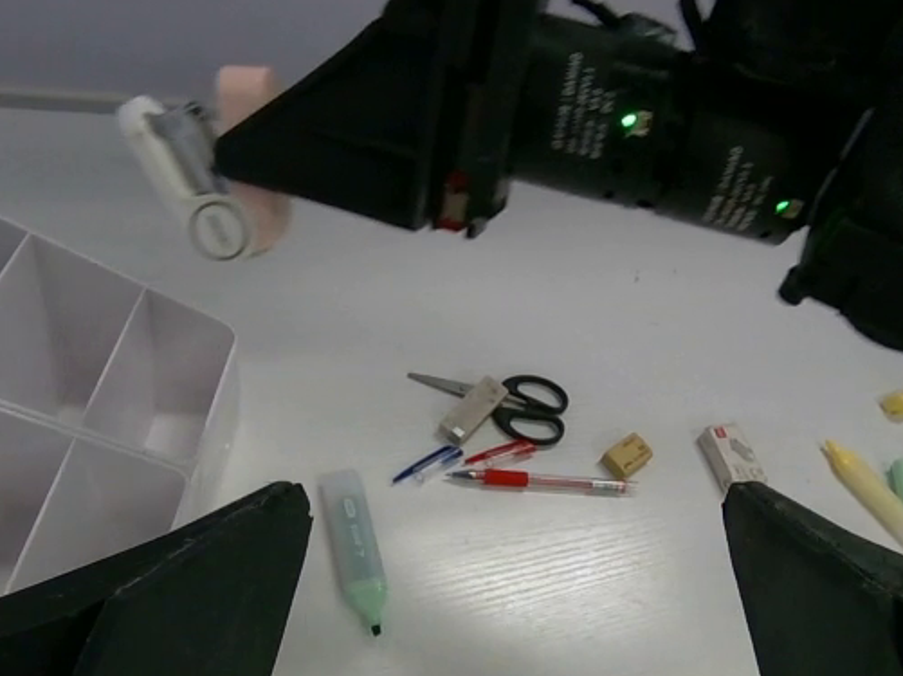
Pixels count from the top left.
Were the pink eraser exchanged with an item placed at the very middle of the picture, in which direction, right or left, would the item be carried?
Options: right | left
left

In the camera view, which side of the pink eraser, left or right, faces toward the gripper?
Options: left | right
right

